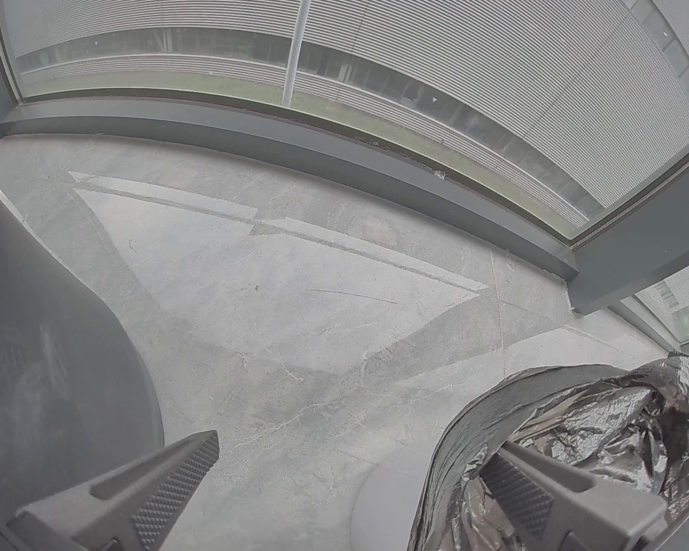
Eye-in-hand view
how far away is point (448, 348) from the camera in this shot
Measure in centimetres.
33.1 cm
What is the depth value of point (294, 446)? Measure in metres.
0.223 m
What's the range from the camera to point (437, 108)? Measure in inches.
14.6 in
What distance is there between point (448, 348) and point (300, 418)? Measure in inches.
8.5 in
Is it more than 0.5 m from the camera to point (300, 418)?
No
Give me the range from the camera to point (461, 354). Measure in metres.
0.333 m
